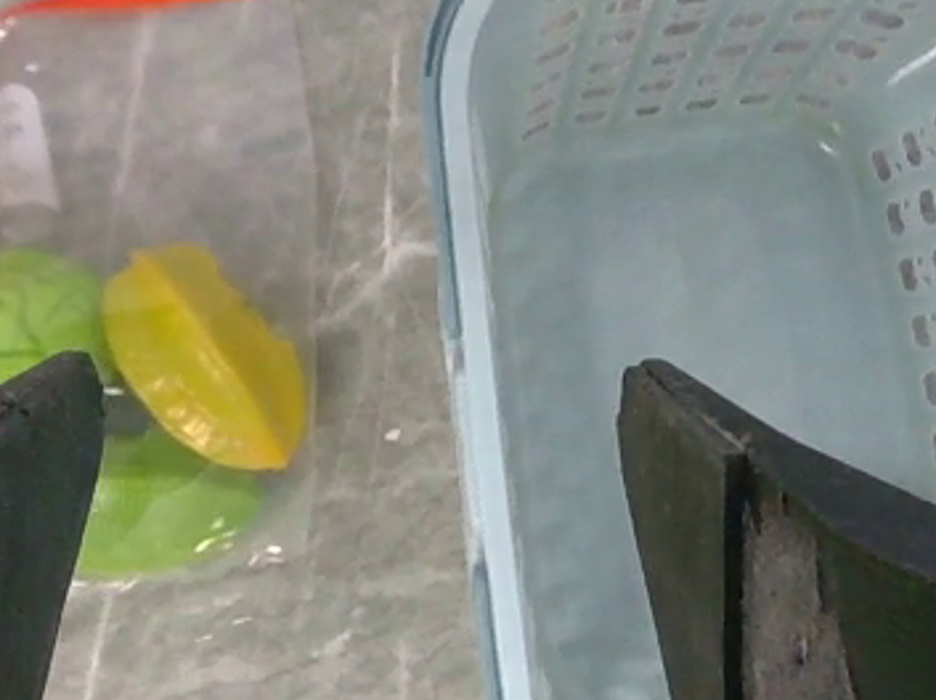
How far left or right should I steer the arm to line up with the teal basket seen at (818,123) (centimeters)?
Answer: The arm's lateral step to align the jaws with the teal basket seen at (818,123) is 17.6 centimeters to the right.
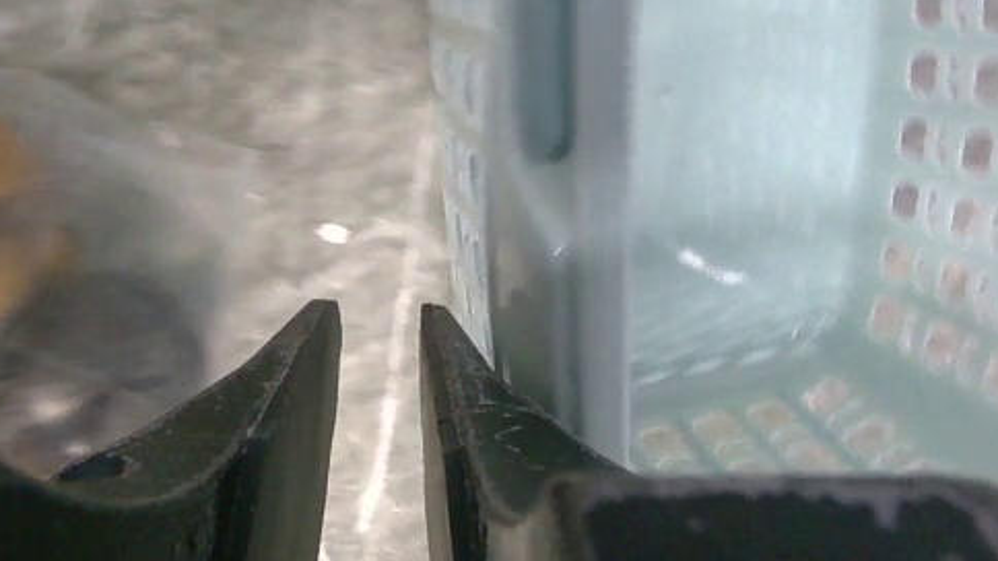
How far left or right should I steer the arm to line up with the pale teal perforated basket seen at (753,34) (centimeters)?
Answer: The arm's lateral step to align the jaws with the pale teal perforated basket seen at (753,34) is 11.6 centimeters to the right.
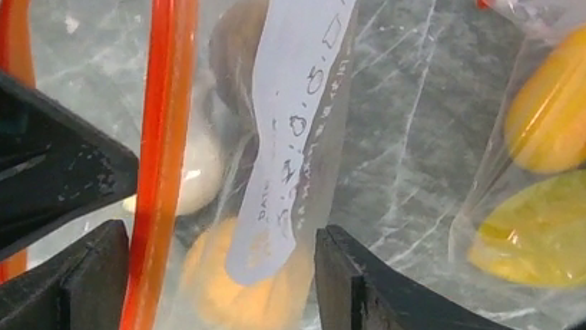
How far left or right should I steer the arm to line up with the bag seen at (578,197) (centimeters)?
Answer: The arm's lateral step to align the jaws with the bag seen at (578,197) is 18.8 centimeters to the right.
